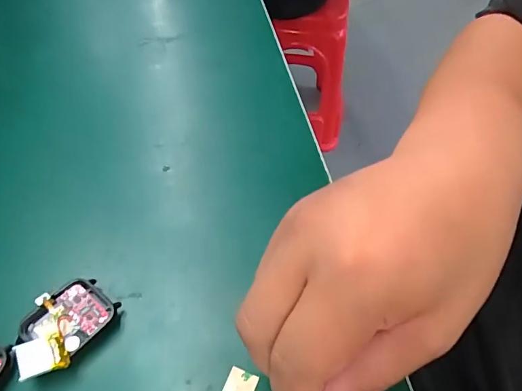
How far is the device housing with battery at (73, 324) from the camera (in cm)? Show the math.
Opposite edges: (103, 292), (18, 381)
Real span: about 6.6 cm
Apparent span = sqrt((103 - 18)^2 + (381 - 292)^2) = 123 px
Focal length: about 400 px
Depth = focal length * real span / apparent span = 400 * 6.6 / 123 = 21.5 cm
